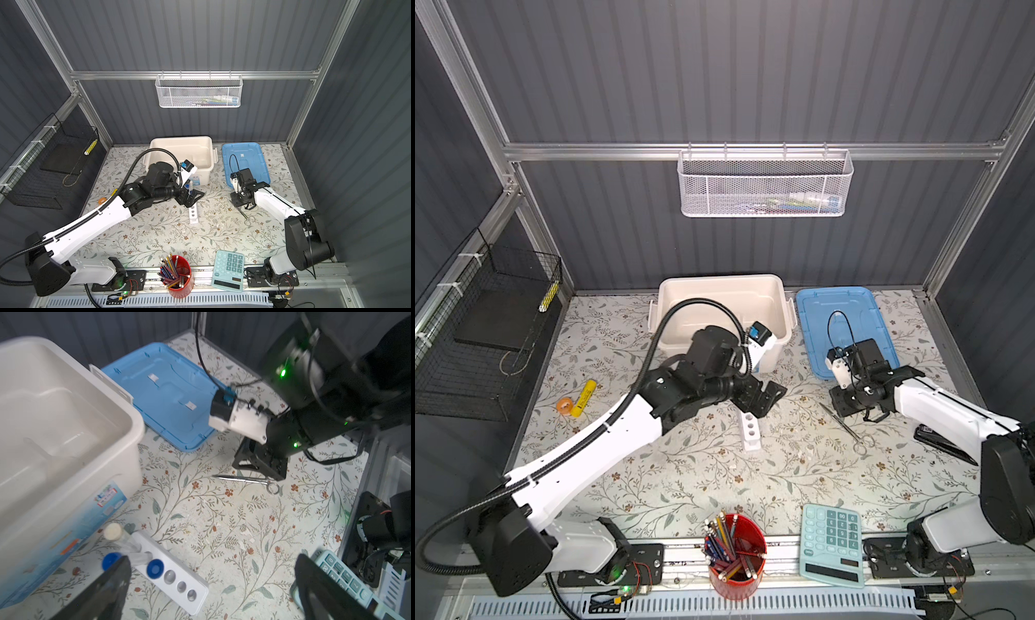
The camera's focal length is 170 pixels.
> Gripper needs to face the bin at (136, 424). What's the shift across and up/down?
Left by 91mm, up by 35mm
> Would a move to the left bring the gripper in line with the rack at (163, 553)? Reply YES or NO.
YES
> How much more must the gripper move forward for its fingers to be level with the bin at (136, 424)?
~153mm
